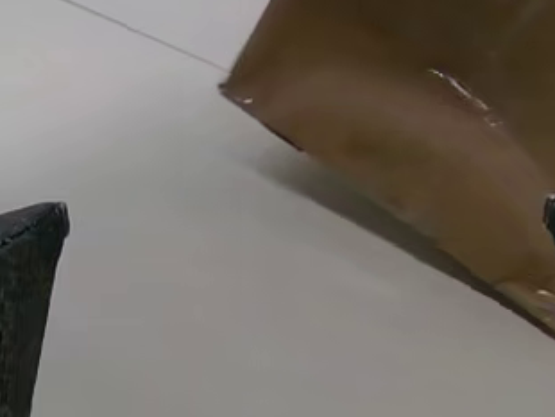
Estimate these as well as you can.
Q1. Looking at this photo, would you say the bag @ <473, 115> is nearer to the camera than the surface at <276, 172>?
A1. Yep

